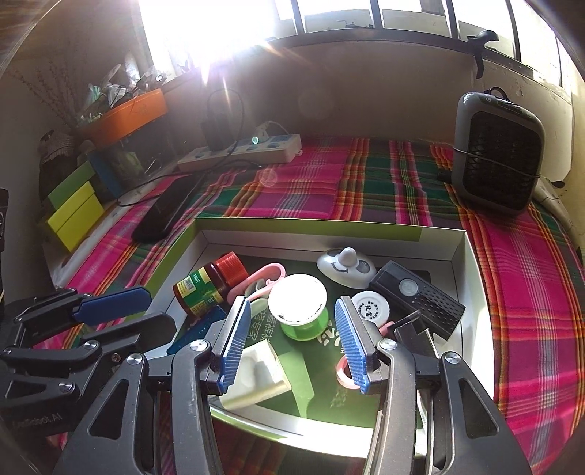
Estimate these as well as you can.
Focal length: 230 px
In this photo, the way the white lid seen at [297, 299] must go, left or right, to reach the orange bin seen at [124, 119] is left.
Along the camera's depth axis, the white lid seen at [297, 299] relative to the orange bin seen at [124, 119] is closer.
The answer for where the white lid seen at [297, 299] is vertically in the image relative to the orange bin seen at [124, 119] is down.
